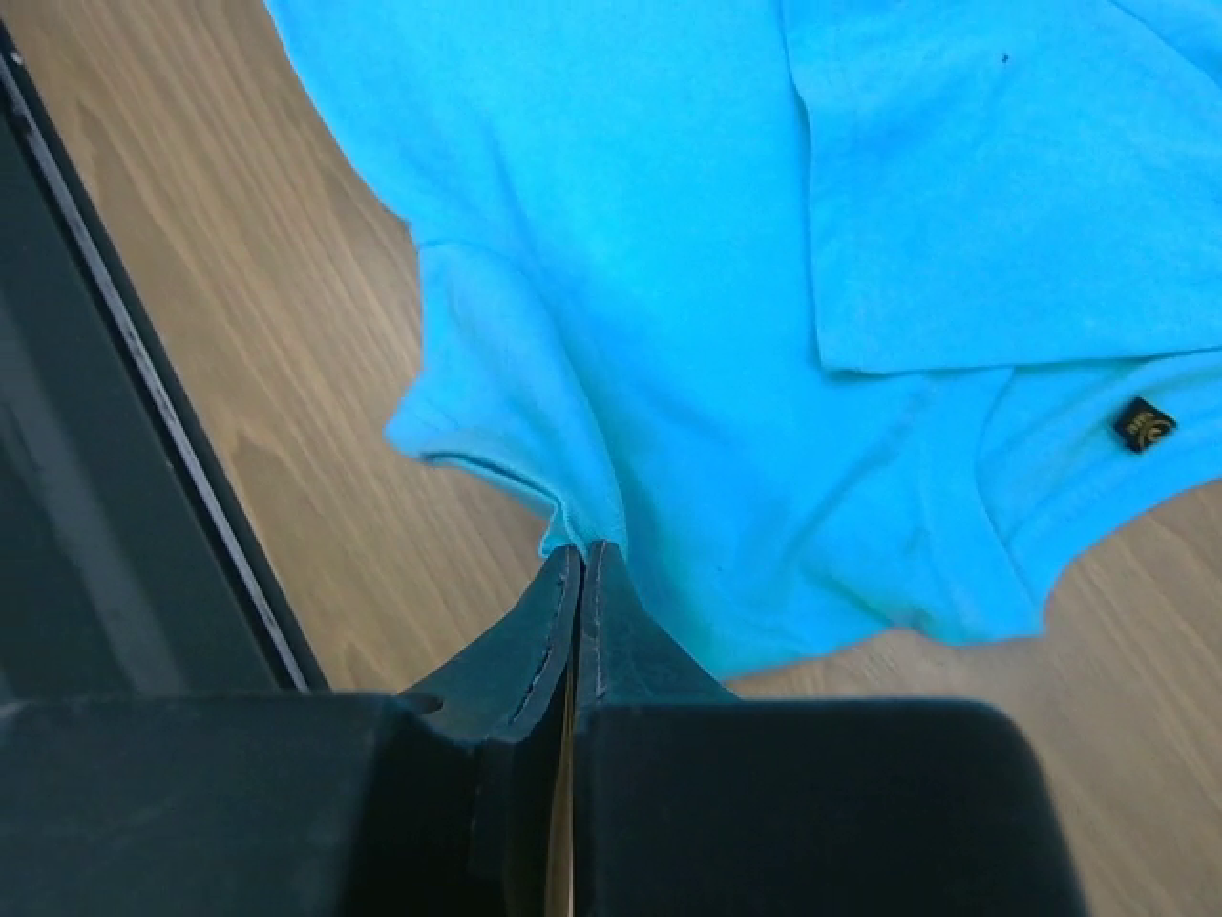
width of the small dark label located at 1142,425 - 0.6 in
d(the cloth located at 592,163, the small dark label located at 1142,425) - 8.9 in
